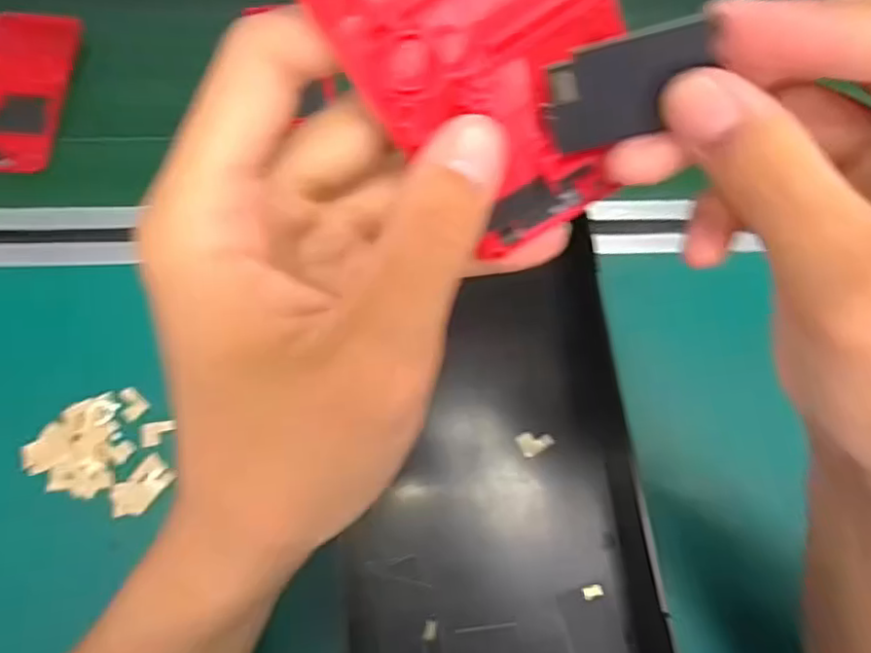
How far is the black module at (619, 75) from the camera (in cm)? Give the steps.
Opposite edges: (545, 116), (716, 59)
True span ≈ 4.3 cm
Apparent span = √((716 - 545)² + (116 - 59)²) = 180 px
Focal length ≈ 640 px
Depth = focal length × true span / apparent span = 640 × 4.3 / 180 = 15.3 cm
